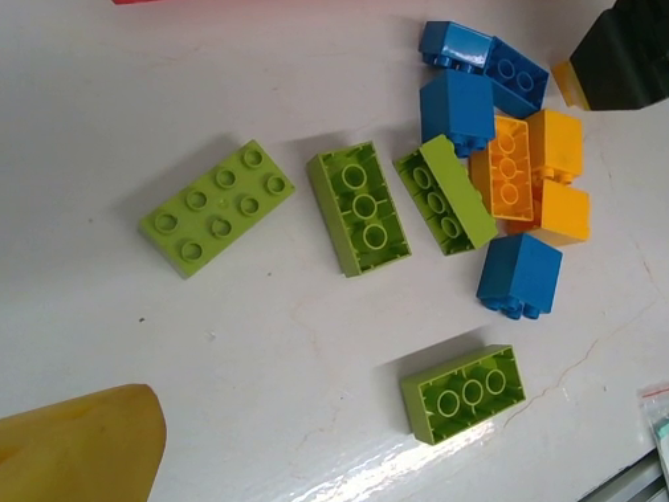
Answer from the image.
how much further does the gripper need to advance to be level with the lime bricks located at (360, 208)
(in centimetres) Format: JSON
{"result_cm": 17.4}

